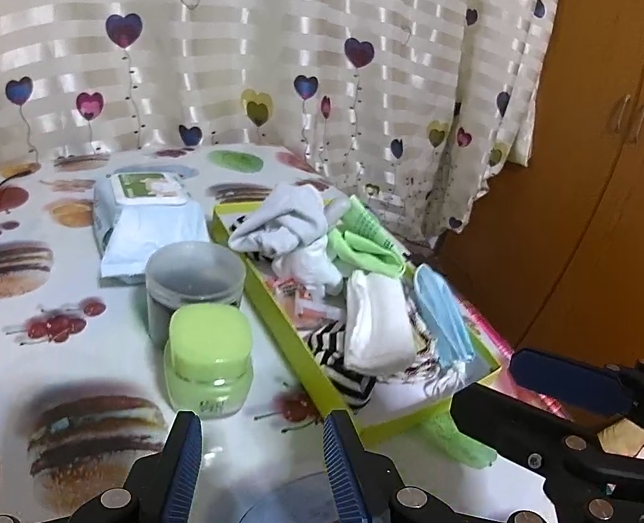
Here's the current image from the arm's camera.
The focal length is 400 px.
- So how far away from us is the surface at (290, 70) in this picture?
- 66.9 cm
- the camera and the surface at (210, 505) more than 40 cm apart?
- No
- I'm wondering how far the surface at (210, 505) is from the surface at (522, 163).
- 105.8 cm
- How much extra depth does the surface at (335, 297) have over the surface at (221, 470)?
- 12.5 cm
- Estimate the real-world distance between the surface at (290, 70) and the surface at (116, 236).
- 51.4 cm
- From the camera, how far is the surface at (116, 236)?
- 29.0 cm
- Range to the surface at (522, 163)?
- 95.4 cm
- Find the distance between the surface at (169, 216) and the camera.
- 31.7 cm
